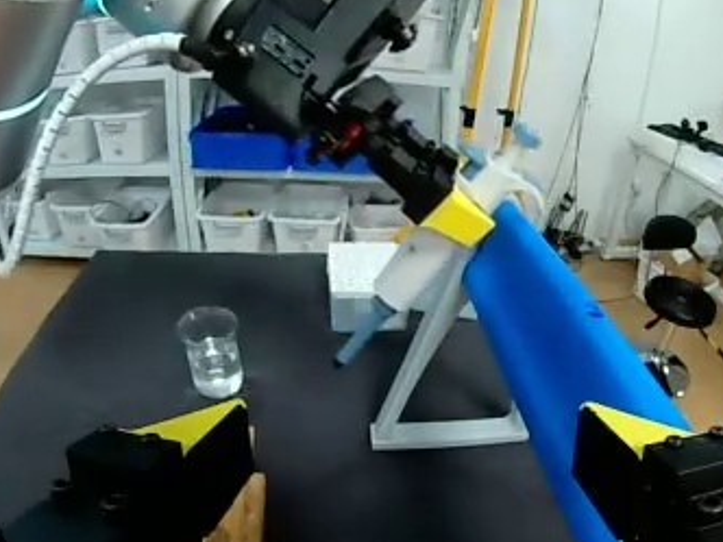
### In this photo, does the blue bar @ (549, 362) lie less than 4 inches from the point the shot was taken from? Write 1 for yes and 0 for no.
0

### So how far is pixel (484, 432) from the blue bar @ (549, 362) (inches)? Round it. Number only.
11

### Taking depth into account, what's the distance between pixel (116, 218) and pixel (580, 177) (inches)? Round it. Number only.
100

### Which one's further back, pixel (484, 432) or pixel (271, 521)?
pixel (484, 432)

